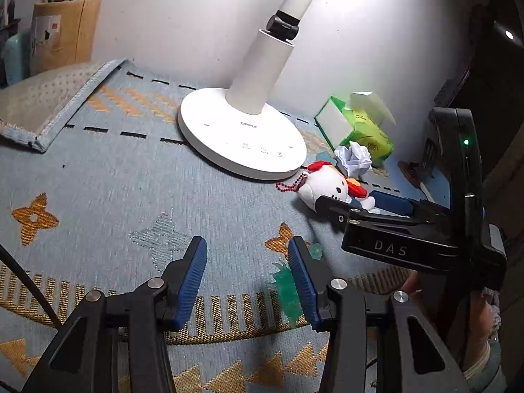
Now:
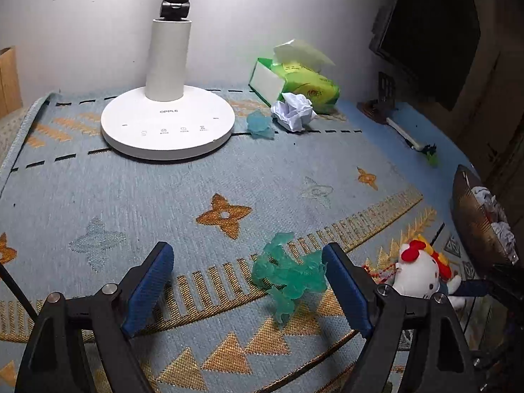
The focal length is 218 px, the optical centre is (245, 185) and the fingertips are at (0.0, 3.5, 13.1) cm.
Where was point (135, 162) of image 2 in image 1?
[211, 167]
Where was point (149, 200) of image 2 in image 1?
[223, 211]
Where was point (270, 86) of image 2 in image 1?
[337, 128]
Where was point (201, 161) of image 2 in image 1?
[273, 186]
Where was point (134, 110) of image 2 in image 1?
[216, 112]
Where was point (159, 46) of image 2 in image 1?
[258, 58]
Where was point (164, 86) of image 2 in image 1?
[250, 98]
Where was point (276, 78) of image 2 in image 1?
[345, 123]
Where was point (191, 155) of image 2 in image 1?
[266, 178]
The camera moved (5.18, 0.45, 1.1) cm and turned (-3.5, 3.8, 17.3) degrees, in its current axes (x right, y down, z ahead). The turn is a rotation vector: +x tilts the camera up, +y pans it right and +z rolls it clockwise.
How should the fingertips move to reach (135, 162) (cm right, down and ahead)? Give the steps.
Match in image 1: (211, 167)
Lens distortion: too large to triangulate
Estimated depth ≈ 18.0 cm
Right of the camera ≈ -10.0 cm
Down from the camera ≈ -2.1 cm
Offset = (right, down, depth) - fingertips = (-10.0, -2.1, 18.0) - (0.0, 3.5, 13.1) = (-10.0, -5.6, 4.9) cm
Between the fingers? no
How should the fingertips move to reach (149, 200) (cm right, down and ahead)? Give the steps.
Match in image 1: (223, 211)
Lens distortion: too large to triangulate
Estimated depth ≈ 15.7 cm
Right of the camera ≈ -7.4 cm
Down from the camera ≈ 1.2 cm
Offset = (right, down, depth) - fingertips = (-7.4, 1.2, 15.7) - (0.0, 3.5, 13.1) = (-7.4, -2.3, 2.6) cm
Between the fingers? no
